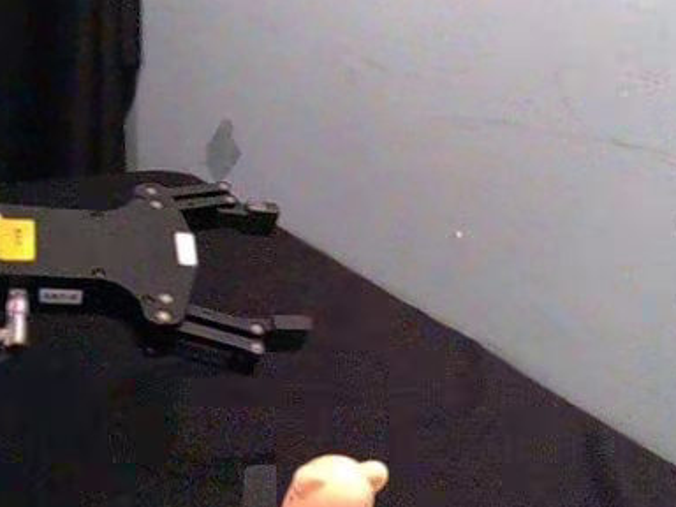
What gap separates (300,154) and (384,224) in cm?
13.0

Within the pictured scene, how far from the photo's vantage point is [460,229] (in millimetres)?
560

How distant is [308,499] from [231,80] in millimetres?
677

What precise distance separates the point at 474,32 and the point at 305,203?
0.249m

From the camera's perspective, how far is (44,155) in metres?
0.925

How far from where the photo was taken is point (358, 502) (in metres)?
0.133

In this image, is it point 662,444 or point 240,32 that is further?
point 240,32

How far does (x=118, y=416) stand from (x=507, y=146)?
1.075 feet

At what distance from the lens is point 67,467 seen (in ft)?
1.202

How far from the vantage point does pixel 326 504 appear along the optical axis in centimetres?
13.1

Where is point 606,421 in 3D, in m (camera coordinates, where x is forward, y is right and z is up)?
(0.494, 0.184, -0.116)

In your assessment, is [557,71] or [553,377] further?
[553,377]

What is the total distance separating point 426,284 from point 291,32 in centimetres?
27.7

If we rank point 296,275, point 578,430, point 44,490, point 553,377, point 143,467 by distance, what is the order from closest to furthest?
point 44,490 → point 143,467 → point 578,430 → point 553,377 → point 296,275

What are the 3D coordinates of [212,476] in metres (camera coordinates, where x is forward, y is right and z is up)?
(0.380, -0.071, -0.125)

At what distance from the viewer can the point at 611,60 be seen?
44.9 cm

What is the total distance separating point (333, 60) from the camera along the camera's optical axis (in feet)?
2.078

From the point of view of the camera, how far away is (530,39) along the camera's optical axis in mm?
487

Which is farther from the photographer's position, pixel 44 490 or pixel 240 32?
pixel 240 32

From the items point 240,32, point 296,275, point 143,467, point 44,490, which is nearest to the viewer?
point 44,490

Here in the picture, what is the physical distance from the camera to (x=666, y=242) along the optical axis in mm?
443

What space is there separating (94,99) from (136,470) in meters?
0.641

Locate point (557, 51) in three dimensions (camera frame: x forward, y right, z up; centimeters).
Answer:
(47.5, 14.4, 13.3)
